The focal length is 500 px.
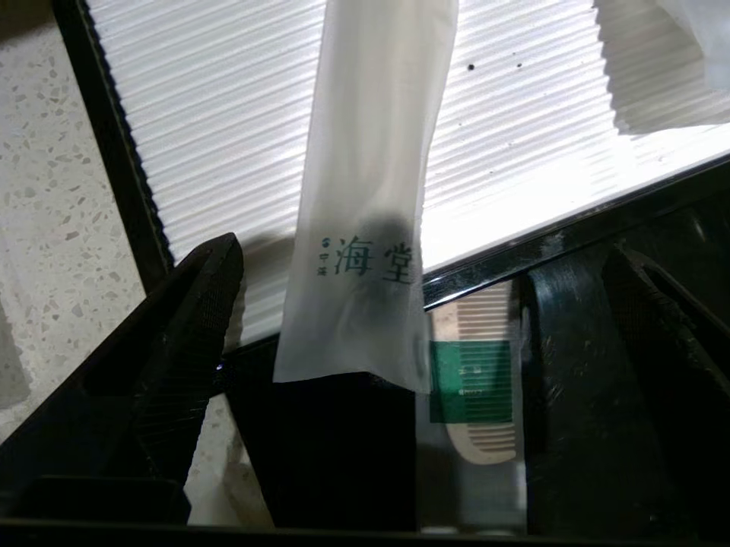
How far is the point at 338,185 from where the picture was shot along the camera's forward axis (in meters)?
0.124

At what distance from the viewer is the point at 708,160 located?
0.439 feet

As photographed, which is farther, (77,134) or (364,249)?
(77,134)

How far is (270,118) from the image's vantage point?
14.0 centimetres

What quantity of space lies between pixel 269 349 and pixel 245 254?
0.088ft

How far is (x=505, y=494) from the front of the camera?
0.171 metres

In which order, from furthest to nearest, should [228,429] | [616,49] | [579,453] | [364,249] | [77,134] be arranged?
[77,134]
[228,429]
[579,453]
[616,49]
[364,249]

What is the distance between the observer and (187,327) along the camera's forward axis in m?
0.093

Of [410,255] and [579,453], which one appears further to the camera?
[579,453]

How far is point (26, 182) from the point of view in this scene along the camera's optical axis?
0.215m

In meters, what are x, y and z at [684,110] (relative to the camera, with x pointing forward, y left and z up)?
(0.135, -0.089, 0.046)

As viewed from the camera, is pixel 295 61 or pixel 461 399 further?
pixel 461 399

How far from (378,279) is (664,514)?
0.469 feet

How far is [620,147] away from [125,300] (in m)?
0.188

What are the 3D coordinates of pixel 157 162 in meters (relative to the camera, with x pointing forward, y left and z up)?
(0.143, 0.059, 0.032)

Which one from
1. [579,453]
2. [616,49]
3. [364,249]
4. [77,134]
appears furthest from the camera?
[77,134]

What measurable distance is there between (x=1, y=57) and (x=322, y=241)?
0.667 feet

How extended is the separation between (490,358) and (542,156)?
7.4 cm

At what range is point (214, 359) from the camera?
0.106m

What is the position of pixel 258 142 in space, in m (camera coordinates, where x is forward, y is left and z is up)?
(0.140, 0.030, 0.037)

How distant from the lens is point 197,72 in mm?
145

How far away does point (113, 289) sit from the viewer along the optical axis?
205 mm
